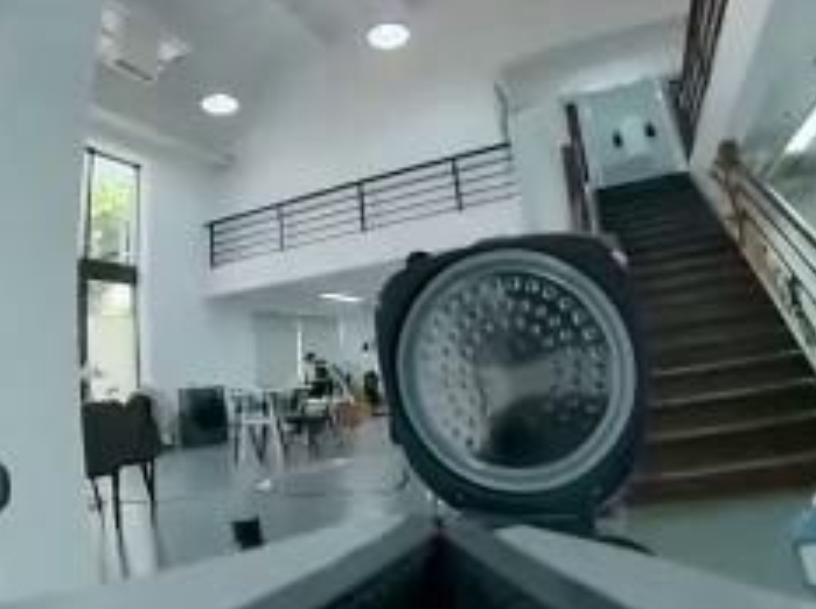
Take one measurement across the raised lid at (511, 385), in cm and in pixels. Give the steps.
Actual size ≈ 25.5 cm
Opposite edges: (383, 385), (642, 385)
Size in pixels = 642 - 383 = 259 px
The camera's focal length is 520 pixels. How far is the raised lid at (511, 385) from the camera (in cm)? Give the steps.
Depth = focal length · actual size / size in pixels = 520 · 25.5 / 259 = 51.2 cm
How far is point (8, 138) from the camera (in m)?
1.070
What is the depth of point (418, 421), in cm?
52.5
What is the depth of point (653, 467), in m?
2.486
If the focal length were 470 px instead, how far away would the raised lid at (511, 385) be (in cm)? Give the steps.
Depth = focal length · actual size / size in pixels = 470 · 25.5 / 259 = 46.3 cm
